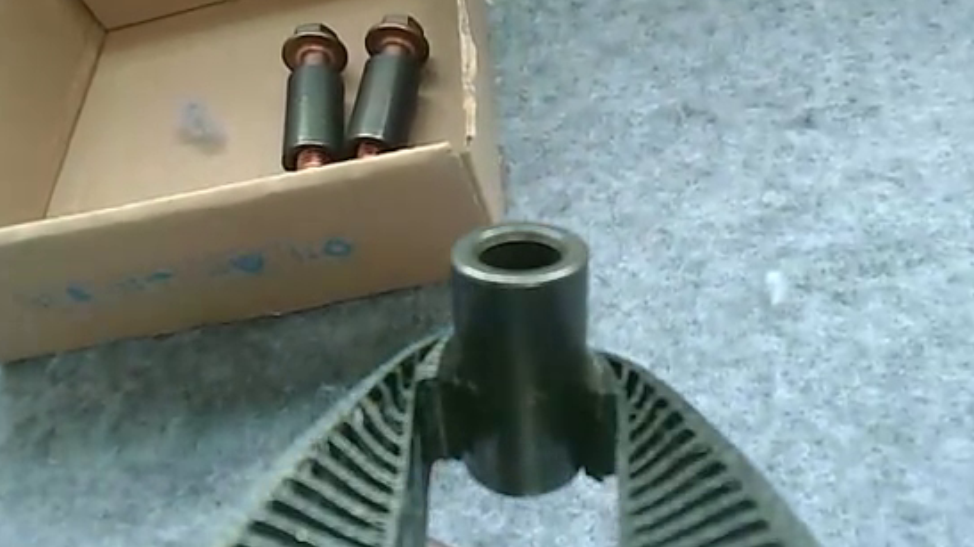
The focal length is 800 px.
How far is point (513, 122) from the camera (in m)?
0.252
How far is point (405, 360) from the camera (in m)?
0.111
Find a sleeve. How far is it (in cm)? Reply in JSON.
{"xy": [520, 294], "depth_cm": 9.8}
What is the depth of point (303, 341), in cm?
21.8
